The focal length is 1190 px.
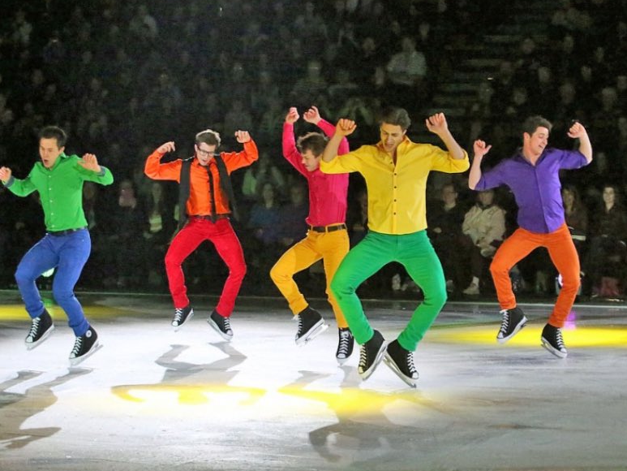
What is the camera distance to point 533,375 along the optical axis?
861cm

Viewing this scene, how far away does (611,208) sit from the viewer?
1494cm

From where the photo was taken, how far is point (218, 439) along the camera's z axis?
631 centimetres

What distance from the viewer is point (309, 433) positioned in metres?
6.51

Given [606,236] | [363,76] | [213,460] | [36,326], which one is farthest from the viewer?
[363,76]

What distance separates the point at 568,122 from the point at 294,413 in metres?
9.75

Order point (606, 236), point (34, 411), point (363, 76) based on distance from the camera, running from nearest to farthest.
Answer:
point (34, 411) → point (606, 236) → point (363, 76)

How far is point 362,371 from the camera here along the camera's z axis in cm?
821

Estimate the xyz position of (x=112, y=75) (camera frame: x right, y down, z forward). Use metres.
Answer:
(-3.24, -2.58, 19.20)

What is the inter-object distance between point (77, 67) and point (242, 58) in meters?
2.78

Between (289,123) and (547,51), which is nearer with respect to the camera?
(289,123)

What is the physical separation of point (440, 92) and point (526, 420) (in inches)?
463

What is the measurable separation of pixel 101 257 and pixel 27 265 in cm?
742

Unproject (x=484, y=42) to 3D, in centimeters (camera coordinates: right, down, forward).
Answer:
(267, -301, 1866)

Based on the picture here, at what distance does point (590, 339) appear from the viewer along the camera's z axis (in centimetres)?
1088

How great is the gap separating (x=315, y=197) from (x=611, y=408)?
10.9ft

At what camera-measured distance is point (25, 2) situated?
20665mm

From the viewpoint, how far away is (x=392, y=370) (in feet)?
27.1

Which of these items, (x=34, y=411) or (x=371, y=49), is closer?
(x=34, y=411)

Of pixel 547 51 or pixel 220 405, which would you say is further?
pixel 547 51

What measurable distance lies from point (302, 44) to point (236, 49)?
121 centimetres

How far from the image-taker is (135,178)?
1729cm

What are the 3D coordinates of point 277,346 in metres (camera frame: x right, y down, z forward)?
(-0.31, 0.97, 10.48)
